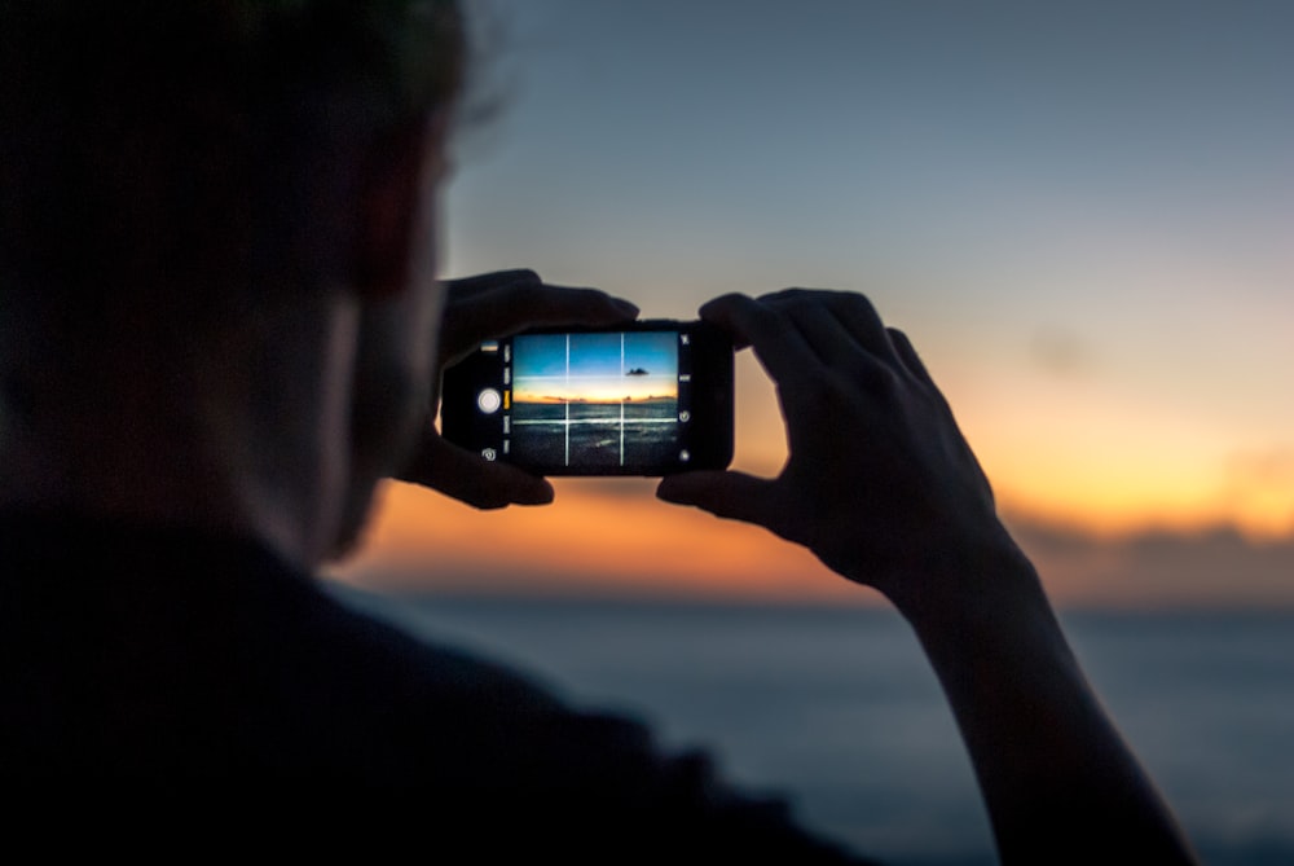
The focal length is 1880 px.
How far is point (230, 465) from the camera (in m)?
0.505
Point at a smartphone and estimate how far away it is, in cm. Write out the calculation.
Location: (595, 400)
Opposite edges: (440, 408), (730, 395)
Size in pixels = sqrt((730 - 440)^2 + (408 - 395)^2) = 290 px
Actual size ≈ 12.6 cm
Depth = focal length * actual size / size in pixels = 1880 * 12.6 / 290 = 81.7 cm
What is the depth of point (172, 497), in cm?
49.9
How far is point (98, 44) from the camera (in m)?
0.503
